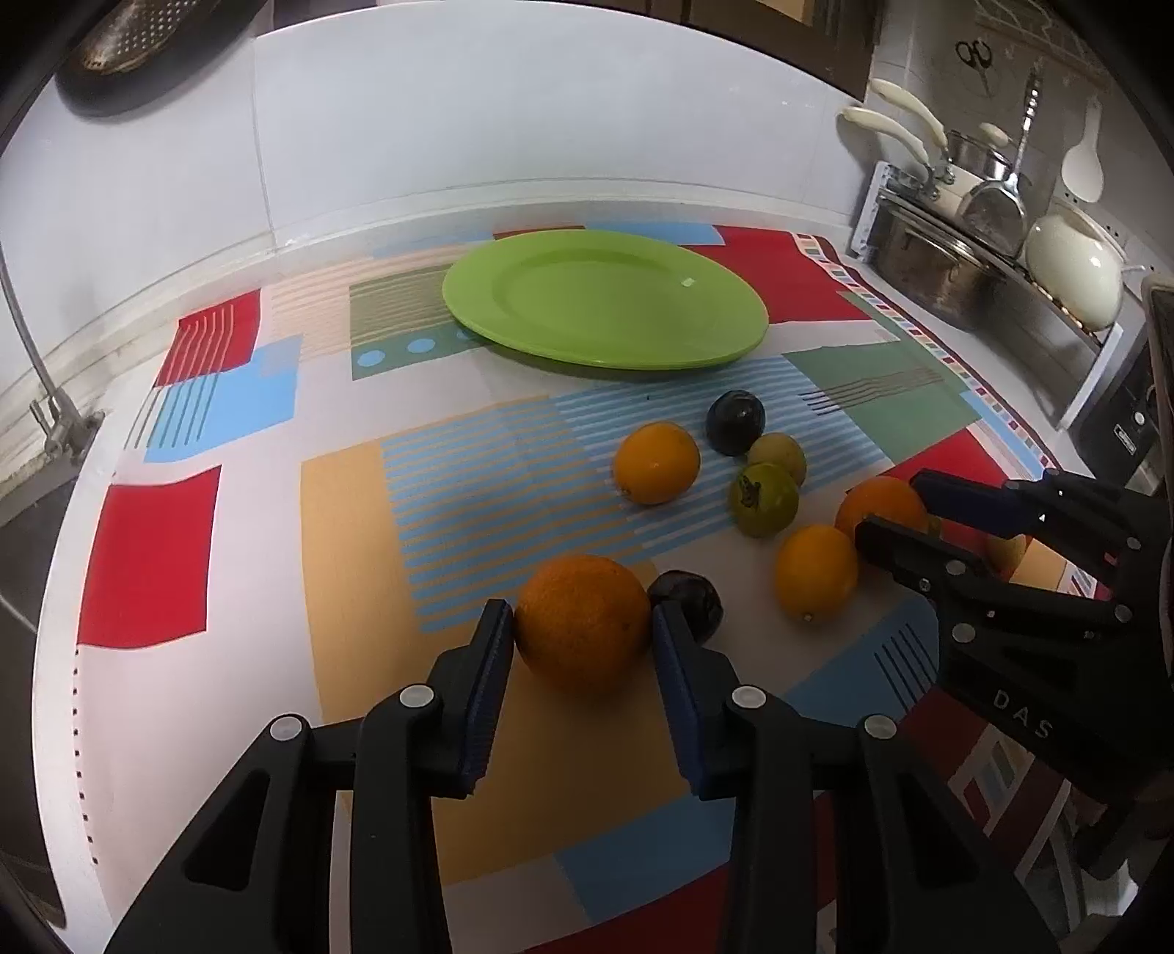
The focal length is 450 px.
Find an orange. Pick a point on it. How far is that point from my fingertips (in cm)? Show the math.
Where the fingertips would meet: at (580, 615), depth ≈ 13.1 cm
Orange: at (585, 610), depth ≈ 10.5 cm
Forward = object depth - fingertip depth = 10.5 - 13.1 = -2.6 cm
Right of the fingertips ≈ 0.1 cm
Down from the fingertips ≈ -0.8 cm
Straight-line distance = √(forward² + right² + down²) = √((-2.6)² + 0.1² + (-0.8)²) = 2.7 cm
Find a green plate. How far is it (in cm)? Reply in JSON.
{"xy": [580, 296], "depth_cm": 29.0}
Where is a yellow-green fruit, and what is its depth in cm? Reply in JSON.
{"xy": [772, 448], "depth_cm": 18.0}
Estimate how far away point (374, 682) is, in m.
0.127
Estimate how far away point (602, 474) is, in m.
0.191
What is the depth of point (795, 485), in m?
0.167
